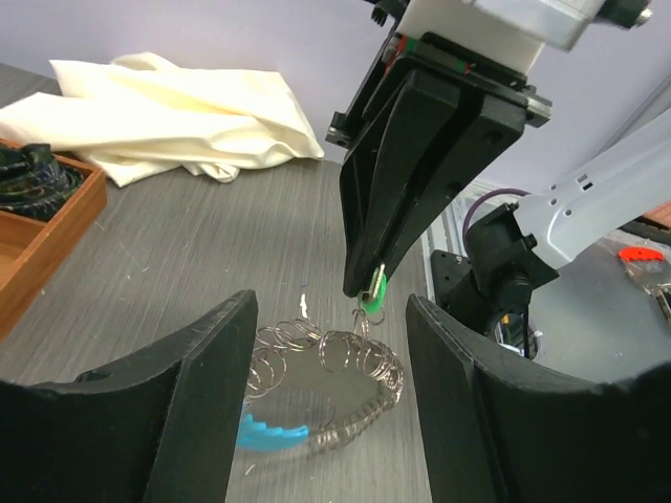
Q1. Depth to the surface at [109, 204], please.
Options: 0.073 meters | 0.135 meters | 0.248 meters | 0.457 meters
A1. 0.457 meters

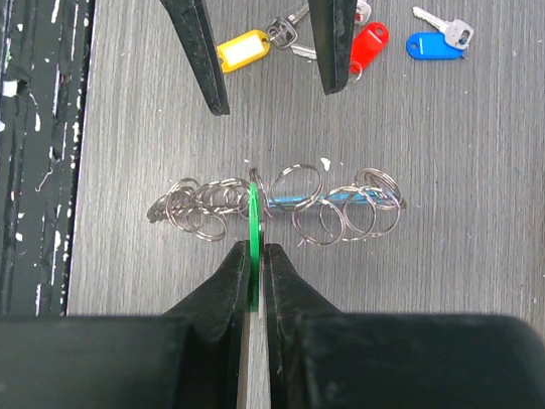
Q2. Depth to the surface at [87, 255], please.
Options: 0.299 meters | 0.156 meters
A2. 0.299 meters

